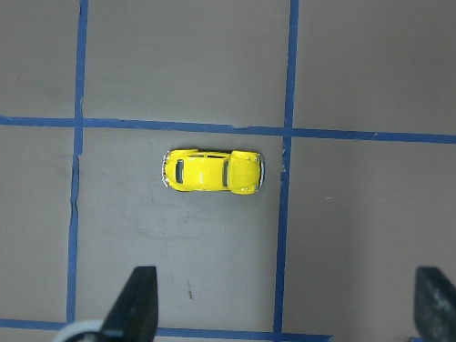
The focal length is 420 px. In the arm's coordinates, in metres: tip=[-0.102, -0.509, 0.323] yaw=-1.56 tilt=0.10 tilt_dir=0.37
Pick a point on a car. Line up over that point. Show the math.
Car: at (189, 169)
Spot straight below the gripper: (271, 171)
Offset right in the picture ≈ -0.091 m
Offset up in the picture ≈ 0.007 m
Picture right, in the arm's axes = (cos(yaw), sin(yaw)) = (cos(-1.56), sin(-1.56)) = (0.011, -1.000)
Picture up, in the arm's axes = (-sin(yaw), cos(yaw)) = (1.000, 0.011)
Move = offset right × picture right + offset up × picture up = -0.091 × (0.011, -1.000) + 0.007 × (1.000, 0.011) = (0.006, 0.091) m
Goal = tip + move = (-0.102, -0.509) + (0.006, 0.091) = (-0.096, -0.418) m
Distance to move = √(0.006² + 0.091²) = 0.091 m
Already lined up (within 0.02 m)? 0.091 ≥ 0.02, so no
